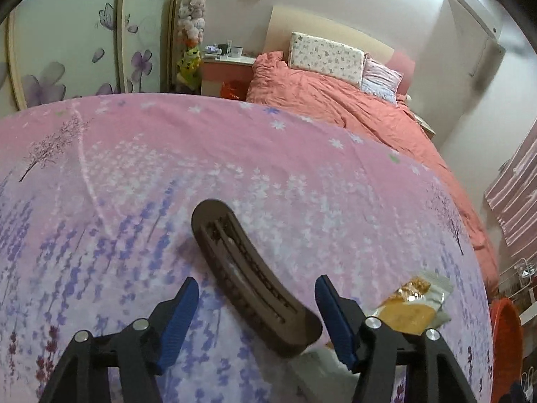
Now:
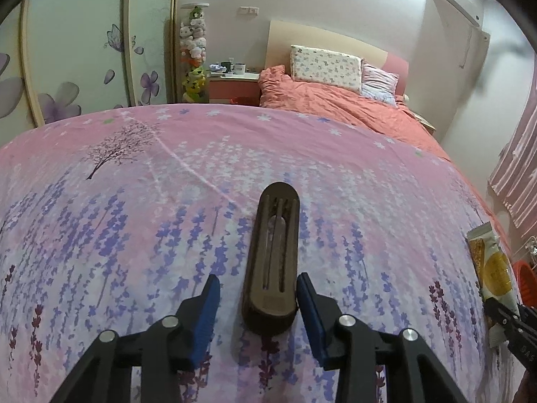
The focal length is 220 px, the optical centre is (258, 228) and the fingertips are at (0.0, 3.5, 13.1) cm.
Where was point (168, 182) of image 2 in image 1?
[66, 191]
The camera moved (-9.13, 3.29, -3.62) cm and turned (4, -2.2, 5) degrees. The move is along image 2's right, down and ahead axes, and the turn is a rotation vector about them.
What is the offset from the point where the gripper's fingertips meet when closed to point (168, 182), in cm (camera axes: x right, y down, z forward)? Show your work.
Same point in image 1: (66, 191)
Lens distortion: too large to triangulate
Depth by eye ≈ 18.4 cm
Right of the camera ≈ -8.1 cm
Down from the camera ≈ -4.1 cm
Offset = (right, down, depth) − fingertips = (-8.1, -4.1, 18.4) − (0.0, 3.5, 13.1) = (-8.1, -7.6, 5.3) cm
Is that point where the fingertips would close? no
